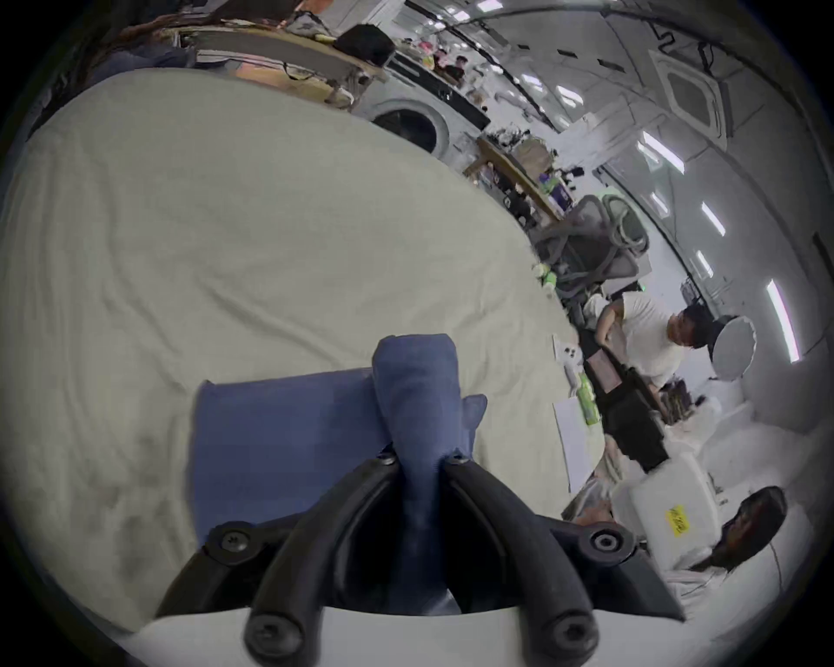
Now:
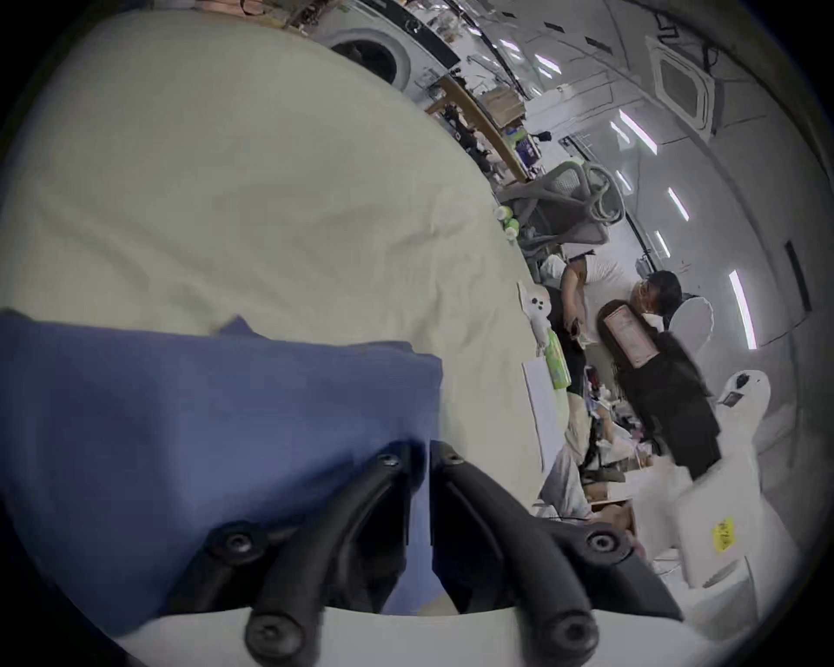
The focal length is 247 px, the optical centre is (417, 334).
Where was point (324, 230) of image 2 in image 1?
[416, 326]
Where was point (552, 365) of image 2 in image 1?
[585, 404]
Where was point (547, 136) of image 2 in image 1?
[580, 170]
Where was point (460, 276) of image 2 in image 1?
[502, 342]
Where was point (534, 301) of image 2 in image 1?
[567, 350]
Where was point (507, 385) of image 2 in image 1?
[537, 421]
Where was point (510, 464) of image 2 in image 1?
[537, 480]
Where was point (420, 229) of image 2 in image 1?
[472, 311]
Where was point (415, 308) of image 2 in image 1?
[471, 371]
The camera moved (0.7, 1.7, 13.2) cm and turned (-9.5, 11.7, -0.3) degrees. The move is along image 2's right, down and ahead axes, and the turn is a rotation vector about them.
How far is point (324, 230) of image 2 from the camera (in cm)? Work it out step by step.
Match in image 1: (416, 326)
Lens distortion: too large to triangulate
Estimated depth ≈ 16.7 cm
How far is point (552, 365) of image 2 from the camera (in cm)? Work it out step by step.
Match in image 1: (585, 404)
Lens distortion: too large to triangulate
Estimated depth ≈ 55.3 cm
